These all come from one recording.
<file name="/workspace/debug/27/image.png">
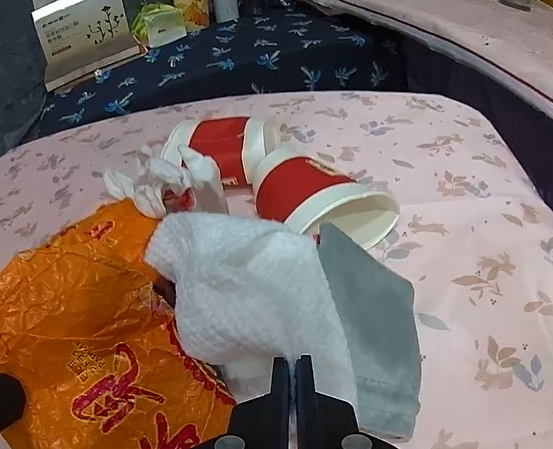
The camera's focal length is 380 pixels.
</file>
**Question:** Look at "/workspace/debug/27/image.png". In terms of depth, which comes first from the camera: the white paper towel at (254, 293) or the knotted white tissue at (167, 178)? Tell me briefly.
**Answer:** The white paper towel, I think.

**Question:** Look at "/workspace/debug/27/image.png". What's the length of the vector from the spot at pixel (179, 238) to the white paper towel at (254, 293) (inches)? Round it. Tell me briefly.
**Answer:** They're about 2 inches apart.

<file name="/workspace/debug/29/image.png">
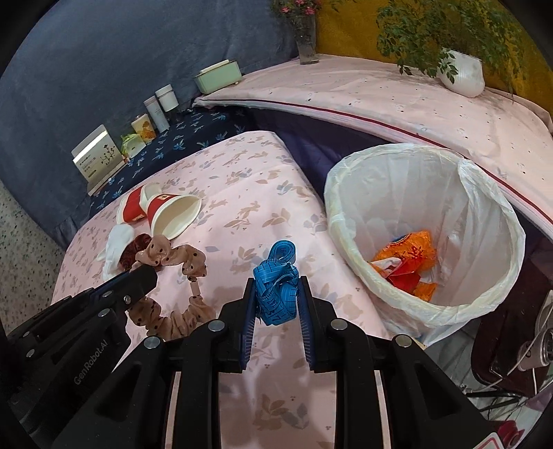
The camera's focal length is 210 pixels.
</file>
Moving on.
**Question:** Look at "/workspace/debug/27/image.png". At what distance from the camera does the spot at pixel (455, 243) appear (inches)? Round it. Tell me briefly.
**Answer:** Roughly 10 inches.

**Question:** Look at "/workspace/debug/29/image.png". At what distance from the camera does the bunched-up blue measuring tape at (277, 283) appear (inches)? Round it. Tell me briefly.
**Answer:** 4 inches or so.

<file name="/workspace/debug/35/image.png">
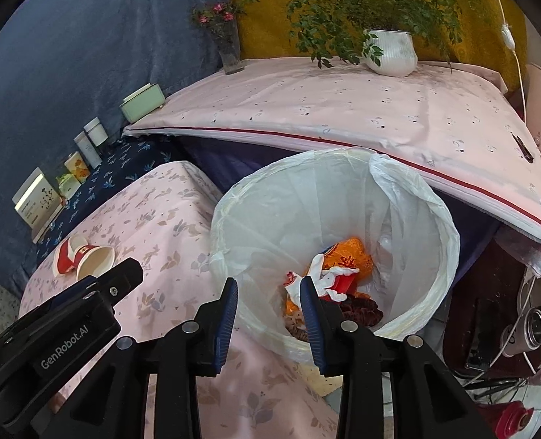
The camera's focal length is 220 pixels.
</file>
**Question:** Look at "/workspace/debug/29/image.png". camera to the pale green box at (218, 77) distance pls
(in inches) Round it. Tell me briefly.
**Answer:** Depth: 28 inches.

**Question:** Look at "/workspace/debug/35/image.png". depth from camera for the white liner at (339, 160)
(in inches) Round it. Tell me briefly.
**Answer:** Roughly 11 inches from the viewpoint.

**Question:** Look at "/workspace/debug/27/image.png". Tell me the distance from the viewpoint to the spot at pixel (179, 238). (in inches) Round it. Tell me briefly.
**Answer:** Roughly 6 inches.

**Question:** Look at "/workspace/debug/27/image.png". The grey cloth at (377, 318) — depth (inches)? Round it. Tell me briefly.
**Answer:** Approximately 7 inches.

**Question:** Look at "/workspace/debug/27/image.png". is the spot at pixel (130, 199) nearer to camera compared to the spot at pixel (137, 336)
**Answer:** no

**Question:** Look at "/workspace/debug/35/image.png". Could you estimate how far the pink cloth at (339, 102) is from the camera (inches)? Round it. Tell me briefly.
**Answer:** Its depth is about 14 inches.

